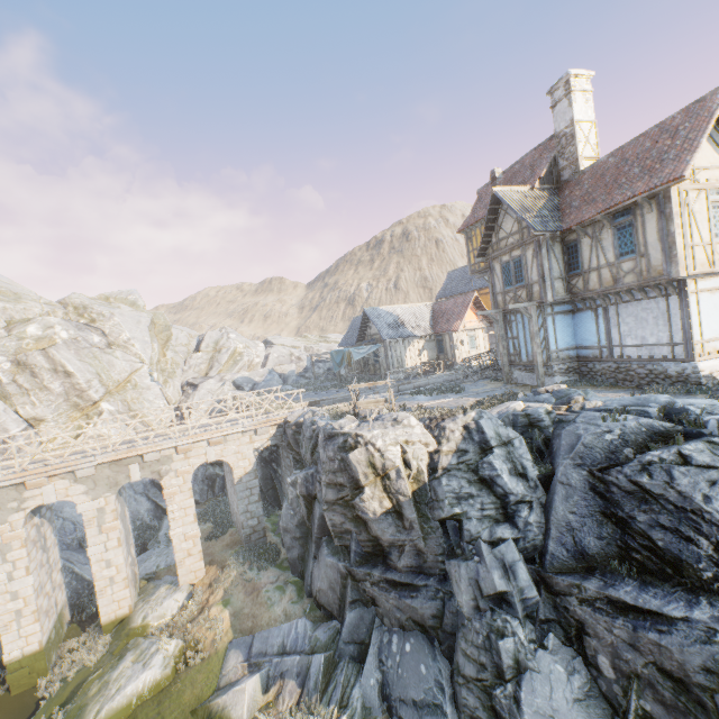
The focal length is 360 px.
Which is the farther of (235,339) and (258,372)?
(235,339)

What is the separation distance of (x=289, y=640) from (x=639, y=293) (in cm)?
1831

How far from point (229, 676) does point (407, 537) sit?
757 centimetres

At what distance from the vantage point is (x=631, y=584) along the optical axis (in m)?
8.36

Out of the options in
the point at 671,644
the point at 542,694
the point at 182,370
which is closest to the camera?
the point at 671,644

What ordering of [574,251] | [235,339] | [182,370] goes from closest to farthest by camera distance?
[574,251] < [182,370] < [235,339]

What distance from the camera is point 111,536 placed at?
1530cm

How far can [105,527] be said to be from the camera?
15.1 m

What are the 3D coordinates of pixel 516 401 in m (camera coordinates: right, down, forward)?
(5.64, 1.52, 12.93)

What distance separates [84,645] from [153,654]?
5.15 m

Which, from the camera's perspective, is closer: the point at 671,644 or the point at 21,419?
the point at 671,644

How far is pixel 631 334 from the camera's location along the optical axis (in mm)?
14570

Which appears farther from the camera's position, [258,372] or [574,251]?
[258,372]

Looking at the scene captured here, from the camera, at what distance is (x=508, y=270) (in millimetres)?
18625

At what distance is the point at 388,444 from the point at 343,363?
18.2 metres

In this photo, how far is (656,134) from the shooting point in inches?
535

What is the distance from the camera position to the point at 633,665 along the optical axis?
7801mm

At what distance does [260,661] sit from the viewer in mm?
11992

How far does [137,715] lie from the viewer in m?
11.0

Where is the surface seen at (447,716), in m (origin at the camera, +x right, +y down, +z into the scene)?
(2.25, 9.08, 9.16)

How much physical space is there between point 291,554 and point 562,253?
18.3 m

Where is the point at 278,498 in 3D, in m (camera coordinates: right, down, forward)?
(-5.09, 8.67, 22.45)

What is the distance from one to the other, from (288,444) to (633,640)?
1394 cm
